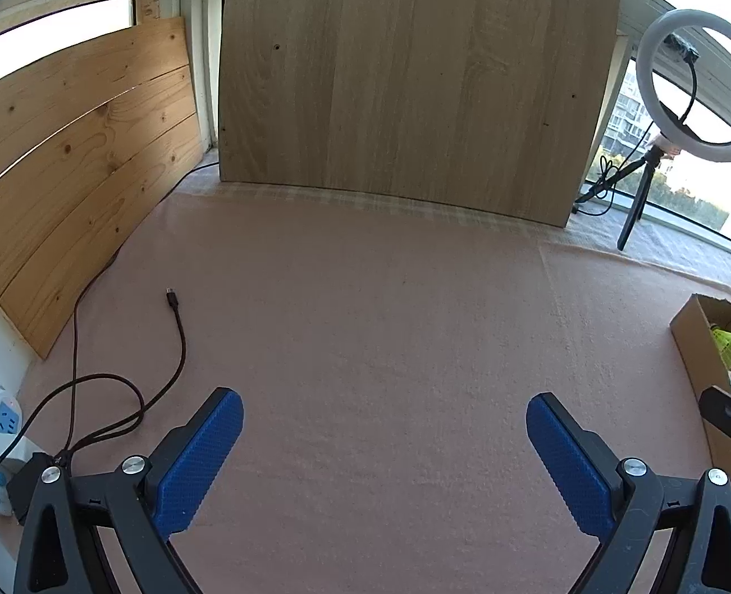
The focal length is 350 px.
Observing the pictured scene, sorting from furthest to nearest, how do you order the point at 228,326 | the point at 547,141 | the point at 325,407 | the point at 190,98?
the point at 190,98
the point at 547,141
the point at 228,326
the point at 325,407

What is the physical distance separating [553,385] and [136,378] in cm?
39.1

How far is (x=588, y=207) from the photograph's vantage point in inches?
21.23

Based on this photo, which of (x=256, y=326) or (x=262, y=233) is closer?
(x=256, y=326)

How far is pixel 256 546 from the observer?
0.612ft

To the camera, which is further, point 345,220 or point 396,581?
point 345,220

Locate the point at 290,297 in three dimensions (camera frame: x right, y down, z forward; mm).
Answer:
(-75, 1, 341)

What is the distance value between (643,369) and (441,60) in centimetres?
45.5

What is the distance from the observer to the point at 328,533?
19.9 centimetres

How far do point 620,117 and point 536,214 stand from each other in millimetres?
278

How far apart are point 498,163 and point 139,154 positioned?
50.5cm

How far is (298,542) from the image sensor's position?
0.193 meters

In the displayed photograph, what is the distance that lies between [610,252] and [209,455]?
58.0 cm

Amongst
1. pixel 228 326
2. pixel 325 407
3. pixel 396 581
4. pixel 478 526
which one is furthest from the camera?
pixel 228 326

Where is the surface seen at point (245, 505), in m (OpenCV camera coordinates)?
(-0.088, 0.150, 0.207)

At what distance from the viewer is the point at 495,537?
0.198 metres

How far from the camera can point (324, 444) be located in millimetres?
245

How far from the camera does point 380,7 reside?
1.062 ft

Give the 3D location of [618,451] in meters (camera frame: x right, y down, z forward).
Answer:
(0.235, 0.149, 0.237)

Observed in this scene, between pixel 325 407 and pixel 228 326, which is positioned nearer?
pixel 325 407

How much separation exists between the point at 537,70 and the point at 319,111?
30.3 centimetres

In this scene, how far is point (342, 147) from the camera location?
44.7 centimetres

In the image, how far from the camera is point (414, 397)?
10.96 inches
